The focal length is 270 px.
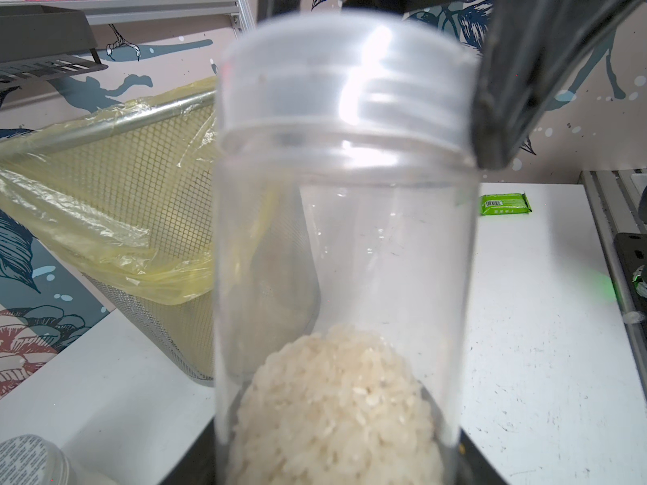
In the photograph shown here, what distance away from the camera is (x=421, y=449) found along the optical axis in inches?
1.82

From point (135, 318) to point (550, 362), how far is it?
41.2 cm

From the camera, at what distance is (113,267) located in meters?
0.202

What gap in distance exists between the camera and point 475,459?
6.2cm

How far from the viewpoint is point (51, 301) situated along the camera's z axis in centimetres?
48.0

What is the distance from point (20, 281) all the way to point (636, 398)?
787 mm

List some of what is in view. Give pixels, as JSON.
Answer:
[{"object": "narrow clear cylindrical plastic jar", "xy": [343, 252]}, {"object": "moldy rice", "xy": [340, 403]}]

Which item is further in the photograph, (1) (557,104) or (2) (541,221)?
(1) (557,104)

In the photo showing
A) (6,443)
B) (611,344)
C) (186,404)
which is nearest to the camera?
(6,443)

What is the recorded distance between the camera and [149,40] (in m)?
0.547

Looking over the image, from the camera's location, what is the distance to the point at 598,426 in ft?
0.730

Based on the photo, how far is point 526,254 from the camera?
38.0cm

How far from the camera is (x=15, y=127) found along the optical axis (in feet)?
1.399

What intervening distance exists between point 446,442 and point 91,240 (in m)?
0.229

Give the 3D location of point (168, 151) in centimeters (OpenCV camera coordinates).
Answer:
(-10.1, -5.6, 18.0)

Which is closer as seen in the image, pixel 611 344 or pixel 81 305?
pixel 611 344

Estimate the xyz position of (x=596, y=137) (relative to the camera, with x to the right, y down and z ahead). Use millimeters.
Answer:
(483, -174, 464)

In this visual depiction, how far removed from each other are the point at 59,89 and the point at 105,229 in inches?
17.90
